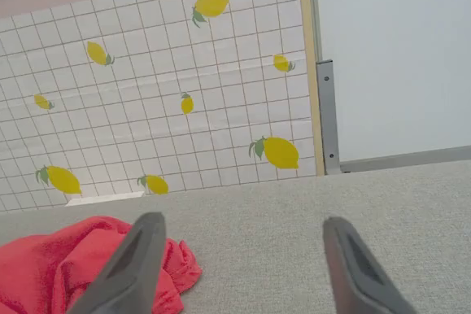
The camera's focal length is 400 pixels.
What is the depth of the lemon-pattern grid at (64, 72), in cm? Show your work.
Real size ≈ 43.1 cm
Endpoints: (56, 6), (78, 183)
Size in pixels = sqrt((78 - 56)^2 + (183 - 6)^2) = 178 px
Depth = focal length * real size / size in pixels = 400 * 43.1 / 178 = 96.9 cm
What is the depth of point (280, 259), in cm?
33.4
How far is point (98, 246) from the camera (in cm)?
28.6
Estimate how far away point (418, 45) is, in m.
1.011
